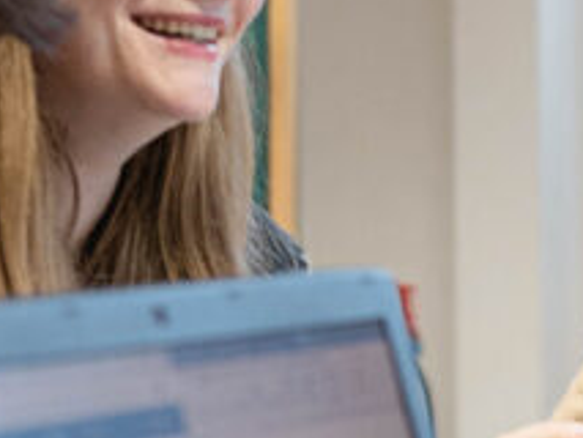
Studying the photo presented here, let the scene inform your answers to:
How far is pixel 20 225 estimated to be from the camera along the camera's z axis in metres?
1.73

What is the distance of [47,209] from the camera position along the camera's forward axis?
5.89ft

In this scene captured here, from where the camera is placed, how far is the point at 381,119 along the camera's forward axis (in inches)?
212

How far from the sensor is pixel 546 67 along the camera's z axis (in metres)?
5.14

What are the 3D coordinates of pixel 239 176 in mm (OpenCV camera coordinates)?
(-48, -39, 2023)

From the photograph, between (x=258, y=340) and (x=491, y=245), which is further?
(x=491, y=245)

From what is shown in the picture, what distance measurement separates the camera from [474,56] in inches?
203

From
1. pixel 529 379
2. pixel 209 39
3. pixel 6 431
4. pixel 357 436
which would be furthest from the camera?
pixel 529 379

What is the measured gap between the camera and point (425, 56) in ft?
17.5

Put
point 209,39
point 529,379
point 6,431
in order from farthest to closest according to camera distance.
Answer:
point 529,379, point 209,39, point 6,431

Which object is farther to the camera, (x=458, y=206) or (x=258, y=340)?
(x=458, y=206)

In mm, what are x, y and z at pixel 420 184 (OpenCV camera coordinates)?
(318, -85, 5339)

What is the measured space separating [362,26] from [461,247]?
0.63 m

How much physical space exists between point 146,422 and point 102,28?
0.95 meters

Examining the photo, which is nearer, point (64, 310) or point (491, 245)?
point (64, 310)

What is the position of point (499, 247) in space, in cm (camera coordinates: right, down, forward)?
(50, 7, 514)

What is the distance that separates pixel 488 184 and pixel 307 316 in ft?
13.7

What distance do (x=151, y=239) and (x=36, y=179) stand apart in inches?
8.8

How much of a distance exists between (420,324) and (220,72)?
3.39 meters

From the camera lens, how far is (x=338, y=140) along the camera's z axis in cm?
540

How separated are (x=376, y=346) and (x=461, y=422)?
424 centimetres

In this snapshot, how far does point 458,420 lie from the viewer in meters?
5.24

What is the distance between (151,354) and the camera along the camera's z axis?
91 cm
